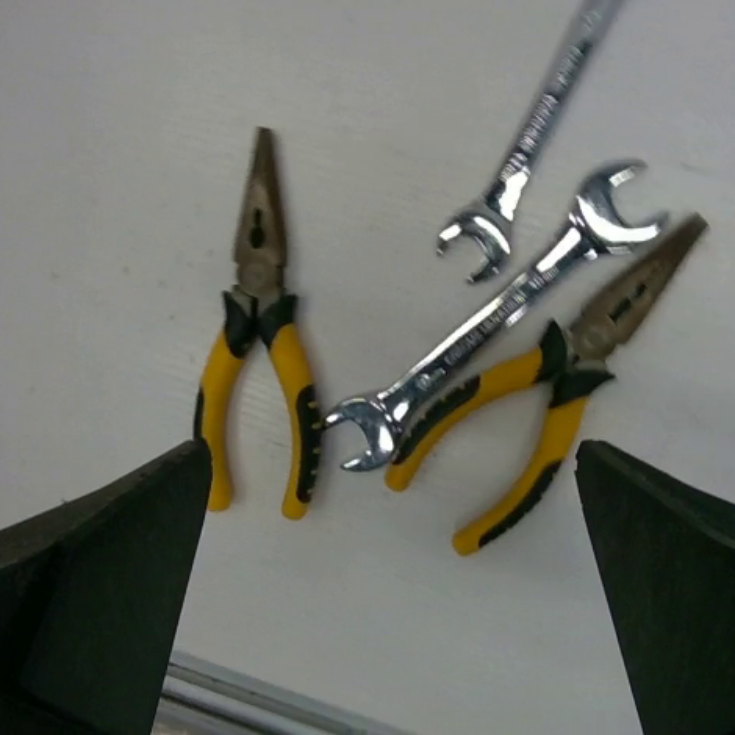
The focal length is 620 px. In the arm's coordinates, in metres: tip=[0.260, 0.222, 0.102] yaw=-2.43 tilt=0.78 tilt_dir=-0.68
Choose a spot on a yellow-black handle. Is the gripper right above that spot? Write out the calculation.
Yellow-black handle: pixel (519, 374)
Spot straight below the gripper: (438, 402)
Gap right in the image ≈ 0.032 m
Gap up in the image ≈ 0.012 m
Image right, in the arm's axes = (cos(yaw), sin(yaw)) = (cos(-2.43), sin(-2.43)) = (-0.757, -0.653)
Image up, in the arm's axes = (-sin(yaw), cos(yaw)) = (0.653, -0.757)
Move = gap right × image right + gap up × image up = 0.032 × (-0.757, -0.653) + 0.012 × (0.653, -0.757) = (-0.016, -0.030) m
Target = tip + move = (0.260, 0.222) + (-0.016, -0.030) = (0.244, 0.192) m
Length of the move = √((-0.016)² + (-0.030)²) = 0.034 m
Lined up (within 0.02 m)? 0.034 ≥ 0.02, so no
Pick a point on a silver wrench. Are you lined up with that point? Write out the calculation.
Silver wrench: pixel (591, 233)
Spot straight below the gripper: (438, 402)
Gap right in the image ≈ 0.060 m
Gap up in the image ≈ 0.067 m
Image right, in the arm's axes = (cos(yaw), sin(yaw)) = (cos(-2.43), sin(-2.43)) = (-0.757, -0.653)
Image up, in the arm's axes = (-sin(yaw), cos(yaw)) = (0.653, -0.757)
Move = gap right × image right + gap up × image up = 0.060 × (-0.757, -0.653) + 0.067 × (0.653, -0.757) = (-0.002, -0.090) m
Target = tip + move = (0.260, 0.222) + (-0.002, -0.090) = (0.258, 0.132) m
Length of the move = √((-0.002)² + (-0.090)²) = 0.090 m
Lined up (within 0.02 m)? 0.090 ≥ 0.02, so no
